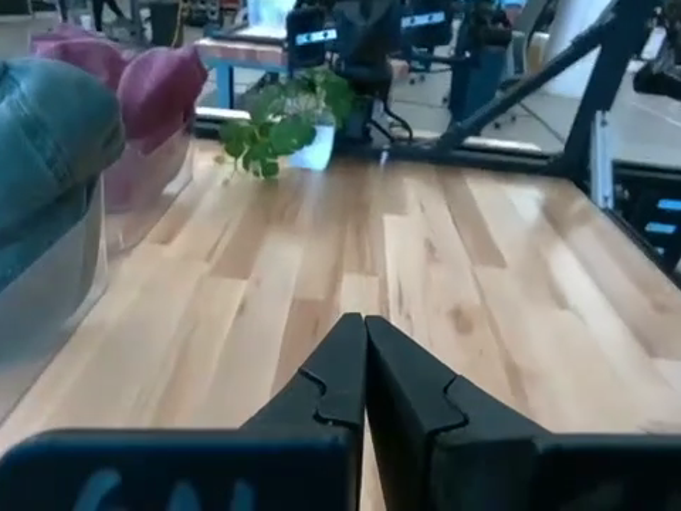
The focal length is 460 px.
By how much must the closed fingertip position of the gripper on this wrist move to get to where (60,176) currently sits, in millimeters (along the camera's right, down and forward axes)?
(-186, -70, 177)

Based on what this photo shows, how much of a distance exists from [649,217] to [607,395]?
0.58 m

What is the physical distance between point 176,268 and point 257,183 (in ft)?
0.74

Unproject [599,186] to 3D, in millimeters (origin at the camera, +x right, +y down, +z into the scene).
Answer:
(390, -104, 699)

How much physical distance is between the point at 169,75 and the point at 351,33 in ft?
0.69

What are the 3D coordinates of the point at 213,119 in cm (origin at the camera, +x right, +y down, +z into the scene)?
(-22.6, -24.0, 81.1)

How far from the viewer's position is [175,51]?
0.52 meters

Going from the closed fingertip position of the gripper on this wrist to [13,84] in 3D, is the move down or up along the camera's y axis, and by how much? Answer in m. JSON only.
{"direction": "up", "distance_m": 0.129}

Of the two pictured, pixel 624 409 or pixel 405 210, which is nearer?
pixel 624 409

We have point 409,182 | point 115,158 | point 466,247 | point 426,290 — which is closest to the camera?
point 115,158

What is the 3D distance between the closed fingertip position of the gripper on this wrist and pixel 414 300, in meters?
0.33

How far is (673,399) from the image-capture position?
1.176 ft

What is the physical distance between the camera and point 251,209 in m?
0.56

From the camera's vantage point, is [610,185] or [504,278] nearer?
[504,278]

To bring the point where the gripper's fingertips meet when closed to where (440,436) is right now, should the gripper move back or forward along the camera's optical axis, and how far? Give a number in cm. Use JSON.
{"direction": "back", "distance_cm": 5.1}

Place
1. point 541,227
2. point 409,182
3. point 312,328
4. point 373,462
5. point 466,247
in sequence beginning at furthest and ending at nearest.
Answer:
point 409,182 → point 541,227 → point 466,247 → point 312,328 → point 373,462

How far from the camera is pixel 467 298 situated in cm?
44.8

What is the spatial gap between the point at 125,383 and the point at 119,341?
4.7 centimetres

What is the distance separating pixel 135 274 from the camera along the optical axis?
0.43 m

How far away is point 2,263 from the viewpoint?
11.42 inches

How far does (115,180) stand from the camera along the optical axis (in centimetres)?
50.7

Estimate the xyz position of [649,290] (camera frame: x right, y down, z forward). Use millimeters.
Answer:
(329, 37, 494)

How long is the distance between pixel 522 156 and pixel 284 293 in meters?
0.56

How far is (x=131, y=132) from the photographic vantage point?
50.7cm

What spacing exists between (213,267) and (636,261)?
48.5cm

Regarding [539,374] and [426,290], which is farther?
[426,290]

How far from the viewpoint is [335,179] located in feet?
2.19
